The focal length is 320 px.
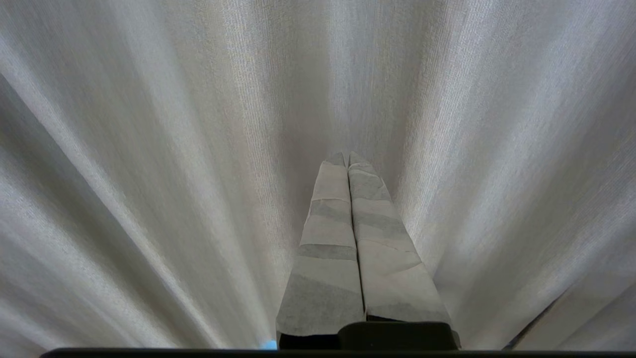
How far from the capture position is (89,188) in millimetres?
468

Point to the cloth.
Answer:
(148, 148)

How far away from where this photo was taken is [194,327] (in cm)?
73.5

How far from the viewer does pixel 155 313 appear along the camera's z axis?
0.685m

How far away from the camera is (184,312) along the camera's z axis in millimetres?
695

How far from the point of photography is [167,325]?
717mm

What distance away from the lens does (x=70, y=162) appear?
17.28 inches

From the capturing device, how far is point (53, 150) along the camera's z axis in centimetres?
42.8
